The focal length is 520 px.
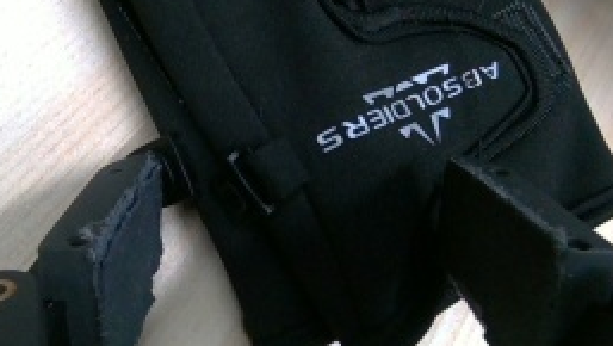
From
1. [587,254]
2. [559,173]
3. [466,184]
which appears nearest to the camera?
[587,254]

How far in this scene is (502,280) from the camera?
0.267 feet

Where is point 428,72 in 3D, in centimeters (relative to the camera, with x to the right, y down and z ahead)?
(2.6, -2.2, 11.5)

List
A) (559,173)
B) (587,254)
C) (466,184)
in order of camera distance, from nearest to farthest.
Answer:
(587,254) → (466,184) → (559,173)

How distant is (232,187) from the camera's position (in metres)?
0.096

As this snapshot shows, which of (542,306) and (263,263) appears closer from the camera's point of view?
(542,306)

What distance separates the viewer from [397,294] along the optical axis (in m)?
0.099

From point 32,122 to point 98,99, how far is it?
1.5 cm

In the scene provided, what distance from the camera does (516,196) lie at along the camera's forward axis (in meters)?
0.081

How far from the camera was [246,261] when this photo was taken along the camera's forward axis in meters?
0.097

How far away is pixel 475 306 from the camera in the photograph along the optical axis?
89 mm

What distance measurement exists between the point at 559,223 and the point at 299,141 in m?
0.045

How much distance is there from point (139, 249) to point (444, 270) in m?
0.057

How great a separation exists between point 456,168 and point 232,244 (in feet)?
0.141

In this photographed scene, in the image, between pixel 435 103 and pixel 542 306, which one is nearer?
pixel 542 306

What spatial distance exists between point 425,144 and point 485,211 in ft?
0.077

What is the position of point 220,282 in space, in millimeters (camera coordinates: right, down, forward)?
(-18, 22, 104)

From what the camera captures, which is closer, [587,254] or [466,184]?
[587,254]

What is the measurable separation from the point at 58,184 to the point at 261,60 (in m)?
0.048

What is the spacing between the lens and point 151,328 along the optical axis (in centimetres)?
10.3

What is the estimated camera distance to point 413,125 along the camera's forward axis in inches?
4.18

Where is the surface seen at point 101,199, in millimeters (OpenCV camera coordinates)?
(-30, 4, 74)

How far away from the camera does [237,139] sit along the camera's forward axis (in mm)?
96
